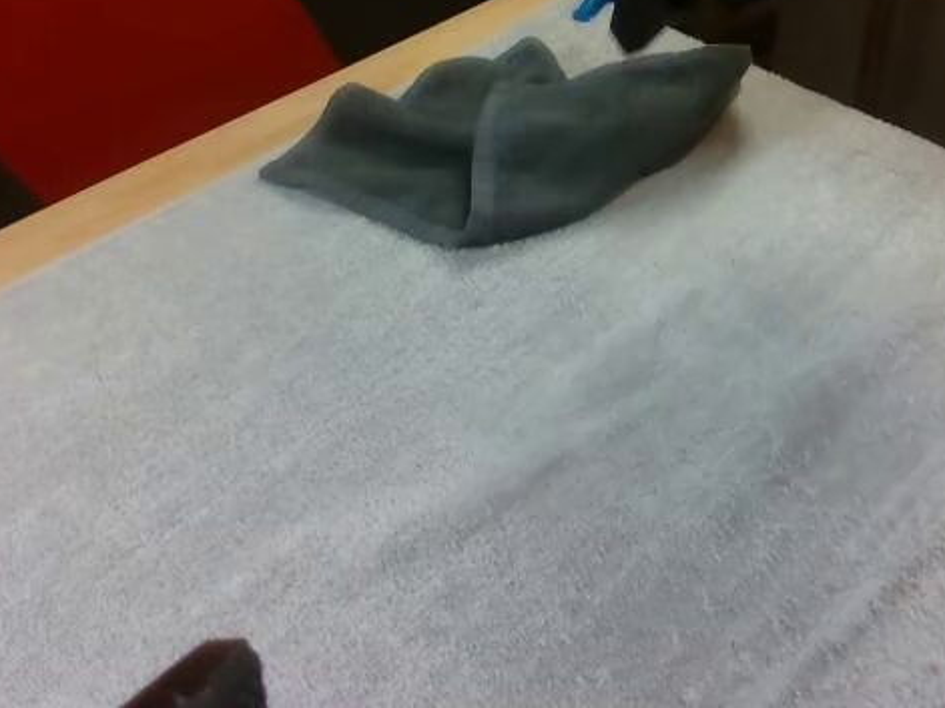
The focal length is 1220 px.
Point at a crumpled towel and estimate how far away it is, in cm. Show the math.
Pixel: (512, 137)
Edge pixels: (310, 194), (739, 82)
Span in pixels = sqrt((739 - 310)^2 + (194 - 82)^2) = 443 px
Actual span: about 22.6 cm
Distance from the camera = focal length * actual span / span in pixels = 1220 * 22.6 / 443 = 62.2 cm
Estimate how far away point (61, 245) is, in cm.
58.7
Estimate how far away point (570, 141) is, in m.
0.585
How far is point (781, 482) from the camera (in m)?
0.490
